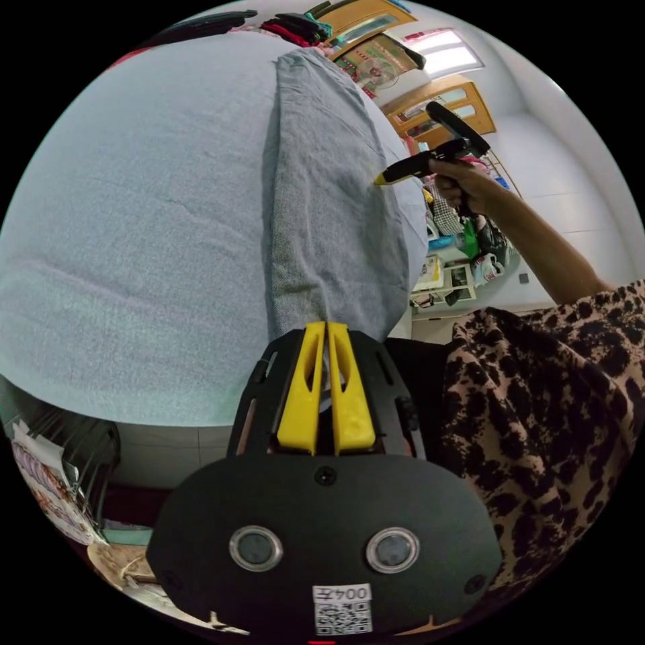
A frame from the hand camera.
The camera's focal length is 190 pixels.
**Question:** Please tell me the depth of the spot at [362, 425] as seen from the camera.
A) 9 cm
B) 7 cm
C) 5 cm
D) 13 cm
**Answer:** B

**Question:** Compute the depth of the spot at [251, 195] in camera coordinates.
A) 7 cm
B) 33 cm
C) 3 cm
D) 15 cm
**Answer:** D

**Question:** Estimate depth: the spot at [162, 278].
A) 11 cm
B) 5 cm
C) 23 cm
**Answer:** A

**Question:** Which is closest to the camera between the spot at [406, 287] and the spot at [302, 275]?
A) the spot at [406, 287]
B) the spot at [302, 275]
**Answer:** B

